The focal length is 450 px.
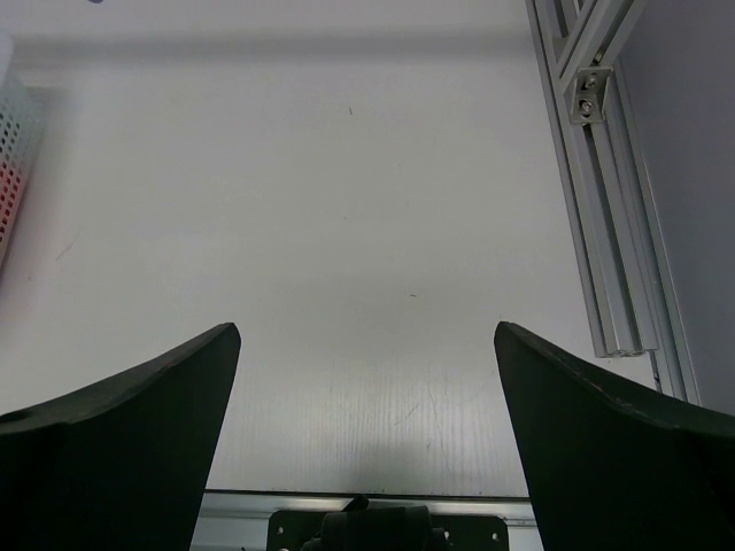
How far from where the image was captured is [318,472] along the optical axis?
1.297 feet

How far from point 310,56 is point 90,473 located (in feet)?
1.92

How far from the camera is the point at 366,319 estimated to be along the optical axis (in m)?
0.44

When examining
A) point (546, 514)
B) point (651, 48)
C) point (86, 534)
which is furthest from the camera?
point (651, 48)

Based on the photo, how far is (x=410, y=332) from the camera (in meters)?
0.44

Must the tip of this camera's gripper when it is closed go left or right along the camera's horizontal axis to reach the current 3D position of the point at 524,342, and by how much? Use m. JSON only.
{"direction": "right", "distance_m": 0.045}

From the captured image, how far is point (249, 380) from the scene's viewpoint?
427mm

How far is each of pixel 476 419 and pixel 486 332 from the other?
0.270 ft

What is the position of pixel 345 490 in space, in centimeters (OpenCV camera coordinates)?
(-2.1, 18.3, 38.9)

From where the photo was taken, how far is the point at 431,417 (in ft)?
1.34

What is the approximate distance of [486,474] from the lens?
0.39 m

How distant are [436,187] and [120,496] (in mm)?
449

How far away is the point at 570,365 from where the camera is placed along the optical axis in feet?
0.34

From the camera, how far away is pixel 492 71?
0.54 meters

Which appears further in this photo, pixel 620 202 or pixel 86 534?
pixel 620 202

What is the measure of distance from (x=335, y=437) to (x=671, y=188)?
16.51 inches

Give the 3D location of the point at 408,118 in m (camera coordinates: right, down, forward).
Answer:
(0.046, -0.191, 0.524)

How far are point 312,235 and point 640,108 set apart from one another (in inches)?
15.83

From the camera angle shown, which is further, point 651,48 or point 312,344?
point 651,48

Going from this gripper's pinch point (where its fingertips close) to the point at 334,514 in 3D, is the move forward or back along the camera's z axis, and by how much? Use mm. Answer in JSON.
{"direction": "forward", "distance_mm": 127}

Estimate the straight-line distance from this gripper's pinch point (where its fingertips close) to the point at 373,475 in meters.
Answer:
0.29

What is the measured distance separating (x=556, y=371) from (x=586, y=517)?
0.099 feet

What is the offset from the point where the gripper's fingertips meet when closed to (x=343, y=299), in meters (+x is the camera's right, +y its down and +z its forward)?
(-0.024, 0.000, 0.301)

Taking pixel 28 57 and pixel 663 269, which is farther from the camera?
pixel 28 57

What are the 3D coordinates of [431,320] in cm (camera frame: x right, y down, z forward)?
(6.1, 3.8, 43.9)

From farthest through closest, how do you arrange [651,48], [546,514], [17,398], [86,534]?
[651,48] > [17,398] > [546,514] > [86,534]

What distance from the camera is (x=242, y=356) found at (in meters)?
0.43
